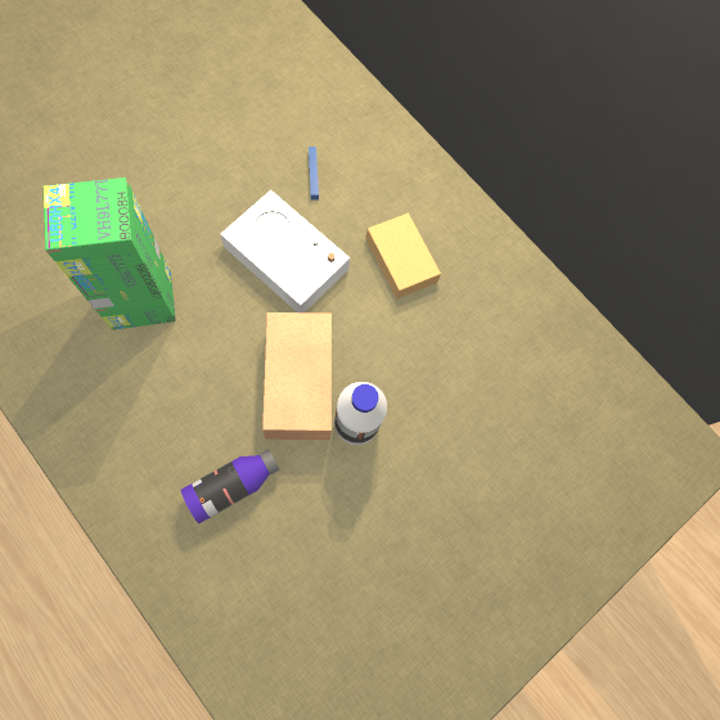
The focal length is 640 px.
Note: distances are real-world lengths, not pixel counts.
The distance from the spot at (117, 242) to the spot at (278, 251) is 26cm.
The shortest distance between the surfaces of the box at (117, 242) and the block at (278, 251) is 8cm.
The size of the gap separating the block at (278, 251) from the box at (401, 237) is 4cm.
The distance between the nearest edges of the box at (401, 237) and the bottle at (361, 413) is 16cm.
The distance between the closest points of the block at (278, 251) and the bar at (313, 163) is 4cm.
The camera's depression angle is 72 degrees.
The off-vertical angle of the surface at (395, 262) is 89 degrees.
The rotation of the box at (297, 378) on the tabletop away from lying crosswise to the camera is 89 degrees.
